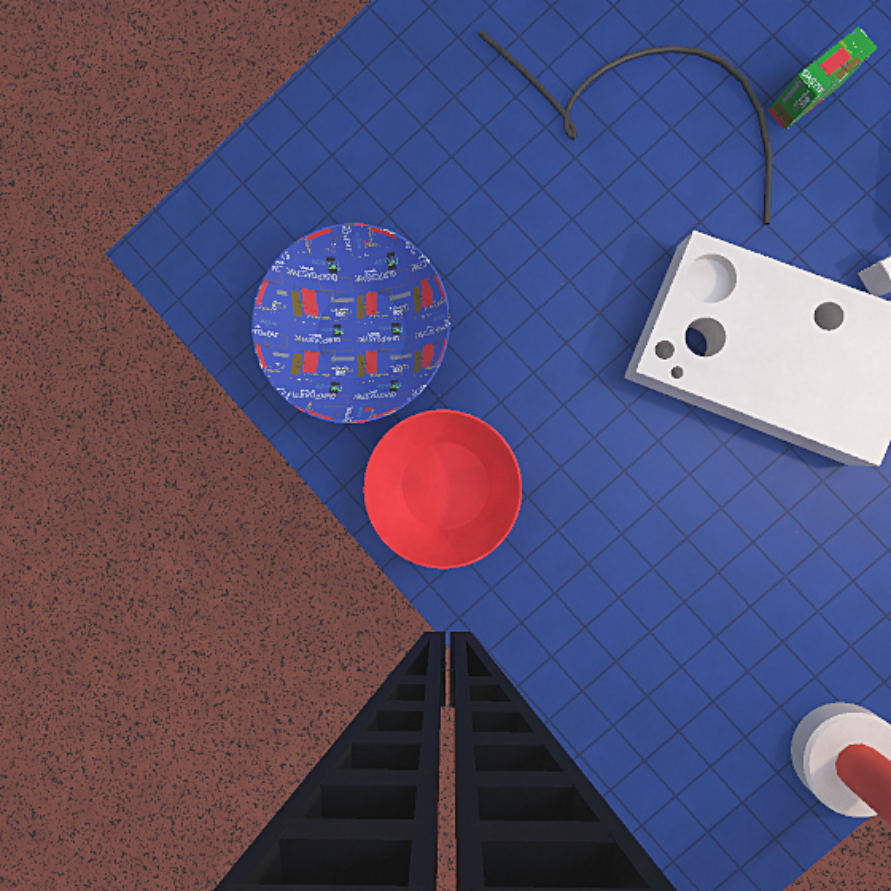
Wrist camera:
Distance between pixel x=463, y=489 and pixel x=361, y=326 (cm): 18.5
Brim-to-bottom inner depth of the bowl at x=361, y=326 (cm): 4.2
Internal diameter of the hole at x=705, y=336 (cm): 3.5
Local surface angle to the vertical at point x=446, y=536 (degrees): 42
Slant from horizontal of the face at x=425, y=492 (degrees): 0
